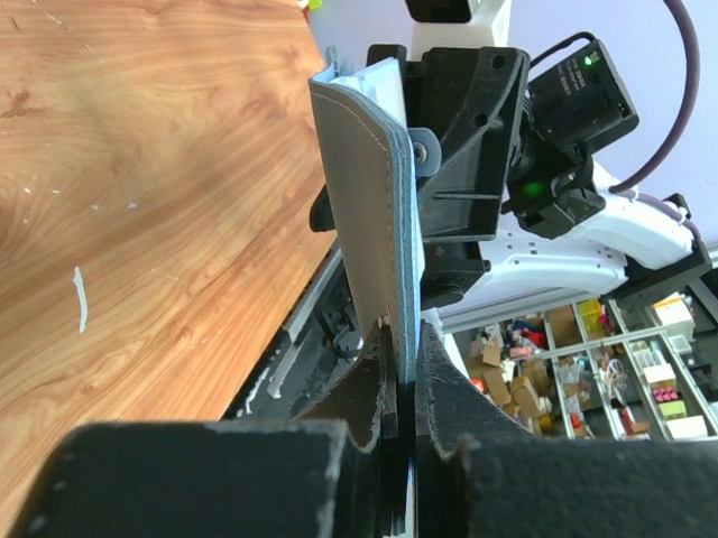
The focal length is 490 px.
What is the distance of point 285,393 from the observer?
1.284ft

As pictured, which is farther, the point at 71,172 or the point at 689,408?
the point at 689,408

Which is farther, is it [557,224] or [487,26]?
[557,224]

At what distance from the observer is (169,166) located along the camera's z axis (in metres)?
0.34

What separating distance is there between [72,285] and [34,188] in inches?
1.95

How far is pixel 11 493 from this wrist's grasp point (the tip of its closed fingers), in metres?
0.18

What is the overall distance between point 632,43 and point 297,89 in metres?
0.46

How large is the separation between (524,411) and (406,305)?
4.49m

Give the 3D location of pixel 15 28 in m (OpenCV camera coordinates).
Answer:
(-0.174, -0.123, 0.267)

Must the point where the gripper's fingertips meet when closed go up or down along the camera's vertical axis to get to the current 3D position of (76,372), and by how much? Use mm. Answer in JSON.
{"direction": "down", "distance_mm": 30}

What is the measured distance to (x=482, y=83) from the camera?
243 mm

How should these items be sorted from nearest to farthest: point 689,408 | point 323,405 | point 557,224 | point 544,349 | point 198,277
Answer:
point 323,405
point 198,277
point 557,224
point 689,408
point 544,349

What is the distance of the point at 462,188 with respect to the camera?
255 mm

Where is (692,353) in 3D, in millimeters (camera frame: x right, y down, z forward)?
(3129, 797, 4208)

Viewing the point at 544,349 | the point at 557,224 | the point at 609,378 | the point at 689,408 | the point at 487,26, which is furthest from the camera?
the point at 544,349

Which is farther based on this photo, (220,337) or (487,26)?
(220,337)

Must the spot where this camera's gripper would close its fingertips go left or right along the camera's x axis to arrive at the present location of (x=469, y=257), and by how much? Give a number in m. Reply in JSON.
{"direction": "right", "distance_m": 0.098}

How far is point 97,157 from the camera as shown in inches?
11.46

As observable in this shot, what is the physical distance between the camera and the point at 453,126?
243 mm

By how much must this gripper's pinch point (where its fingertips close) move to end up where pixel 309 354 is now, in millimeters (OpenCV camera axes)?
(-58, 58, 293)

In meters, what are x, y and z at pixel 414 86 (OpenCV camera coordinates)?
(0.032, -0.104, 0.274)

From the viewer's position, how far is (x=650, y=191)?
703 millimetres

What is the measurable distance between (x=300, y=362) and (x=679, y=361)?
4.78 metres

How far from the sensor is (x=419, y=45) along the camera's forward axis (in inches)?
11.53

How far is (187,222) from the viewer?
1.131 ft

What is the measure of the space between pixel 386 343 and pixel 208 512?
0.296ft

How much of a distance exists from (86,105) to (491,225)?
24.2 cm
